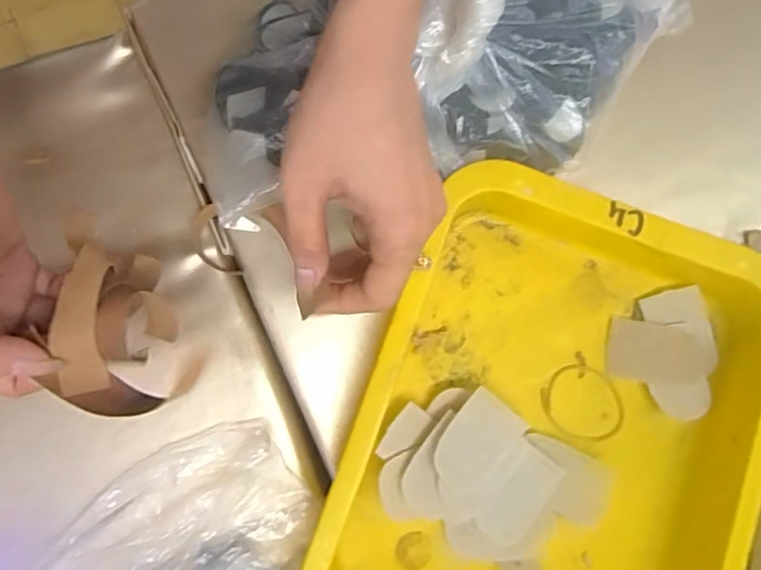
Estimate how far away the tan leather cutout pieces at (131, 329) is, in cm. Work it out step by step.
Endpoints: (88, 220), (88, 413)
Actual size ≈ 8.9 cm
Size in the image = 413 - 220 = 193 px
Focal length ≈ 580 px
Distance from the camera = focal length · actual size / size in the image = 580 · 8.9 / 193 = 26.7 cm
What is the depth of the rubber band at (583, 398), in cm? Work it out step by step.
Endpoints: (554, 371), (614, 436)
Actual size ≈ 4.9 cm
Size in the image = √((614 - 554)² + (436 - 371)²) = 88 px
Distance from the camera = focal length · actual size / size in the image = 580 · 4.9 / 88 = 32.3 cm
